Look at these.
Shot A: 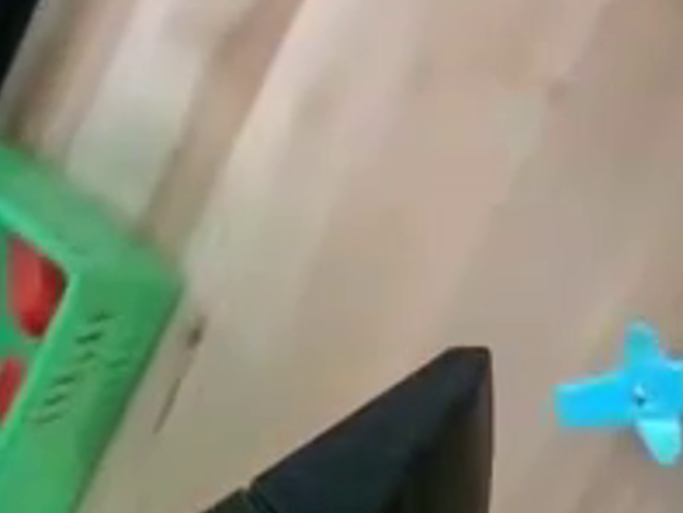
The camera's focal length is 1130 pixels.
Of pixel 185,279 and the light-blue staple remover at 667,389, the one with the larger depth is pixel 185,279.
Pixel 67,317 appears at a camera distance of 13.4 in.
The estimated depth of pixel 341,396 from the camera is 13.4 in.
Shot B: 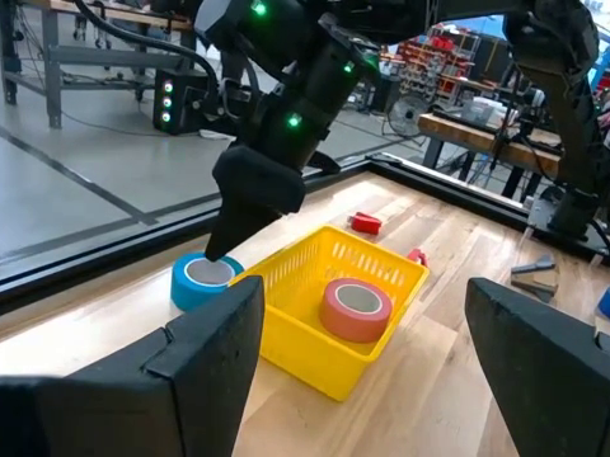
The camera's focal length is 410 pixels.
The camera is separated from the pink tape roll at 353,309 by 14.0 in.
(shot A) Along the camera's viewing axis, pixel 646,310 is 11.3 in out.
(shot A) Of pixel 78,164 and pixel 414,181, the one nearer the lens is pixel 414,181.
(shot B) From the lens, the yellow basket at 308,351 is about 10.6 in away.
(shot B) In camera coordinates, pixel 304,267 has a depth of 15.0 in.
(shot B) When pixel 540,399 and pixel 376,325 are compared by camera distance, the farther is pixel 376,325.
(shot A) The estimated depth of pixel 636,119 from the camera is 11.3 in.
